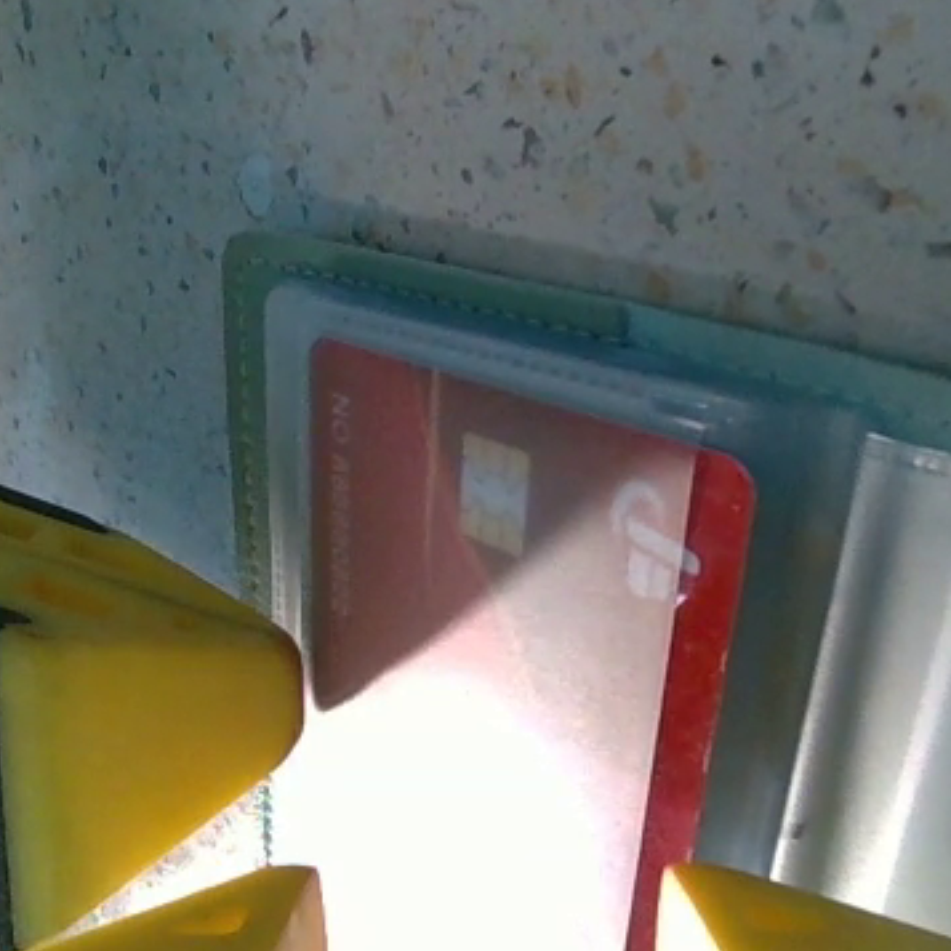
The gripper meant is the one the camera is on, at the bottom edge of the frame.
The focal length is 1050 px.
What lateral offset do the fingertips have to make up to be aligned with the red credit card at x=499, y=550? (Unit: centimeters) Number only. Positive means left. -0.1
Teleop check — nudging the hand 6 centimeters forward, would it still be short of the red credit card? No
